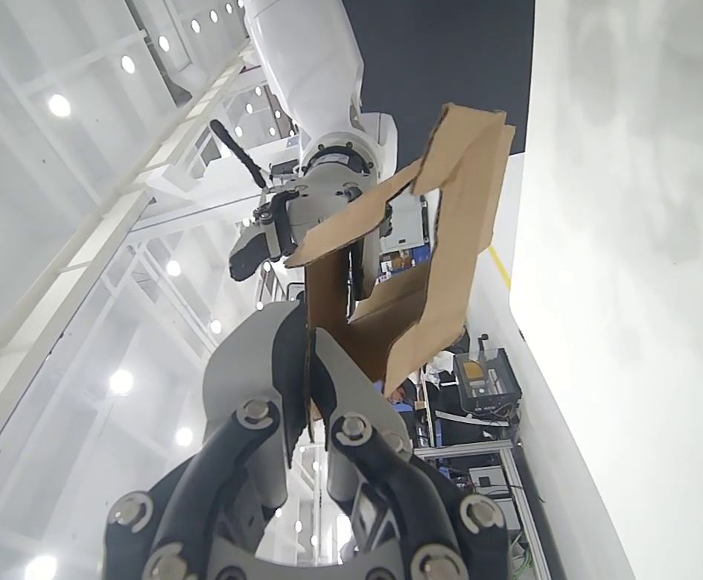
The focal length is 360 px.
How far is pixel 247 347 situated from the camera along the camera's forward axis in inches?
3.98

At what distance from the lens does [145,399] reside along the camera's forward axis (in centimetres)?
472.9

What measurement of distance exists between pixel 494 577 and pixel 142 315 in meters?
5.82

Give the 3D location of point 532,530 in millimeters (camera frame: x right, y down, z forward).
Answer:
(1326, 1728, 2464)

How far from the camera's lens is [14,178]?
409.1 centimetres

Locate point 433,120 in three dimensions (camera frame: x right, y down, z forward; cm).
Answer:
(22.1, -45.6, 104.6)

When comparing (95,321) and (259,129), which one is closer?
(95,321)

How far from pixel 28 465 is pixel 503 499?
4.80 meters

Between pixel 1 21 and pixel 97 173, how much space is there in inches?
80.69

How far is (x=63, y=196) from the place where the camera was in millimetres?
4702

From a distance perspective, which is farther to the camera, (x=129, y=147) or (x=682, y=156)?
(x=129, y=147)

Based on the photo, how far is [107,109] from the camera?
5.43 m

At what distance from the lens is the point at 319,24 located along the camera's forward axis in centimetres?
34.7

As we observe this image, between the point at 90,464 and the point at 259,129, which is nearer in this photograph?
the point at 90,464

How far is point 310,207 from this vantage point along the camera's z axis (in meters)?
0.28

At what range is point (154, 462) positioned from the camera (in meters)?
4.55

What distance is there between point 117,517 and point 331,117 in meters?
0.37

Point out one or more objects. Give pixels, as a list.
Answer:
- carton (449, 236)
